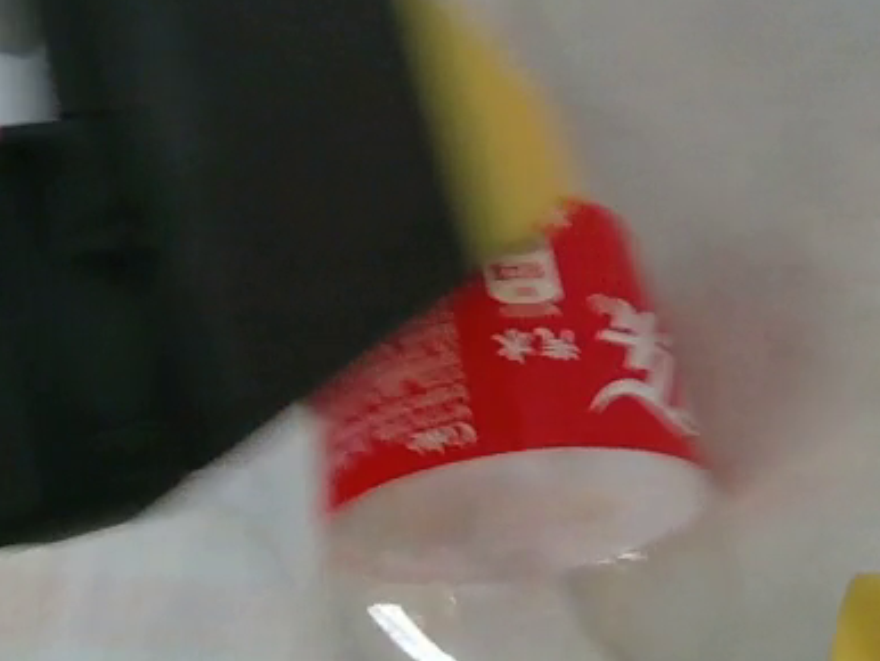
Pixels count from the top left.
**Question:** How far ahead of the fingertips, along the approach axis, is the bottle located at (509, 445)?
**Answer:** Estimated 32 millimeters.

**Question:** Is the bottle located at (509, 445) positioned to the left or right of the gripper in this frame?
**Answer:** Easy: right.

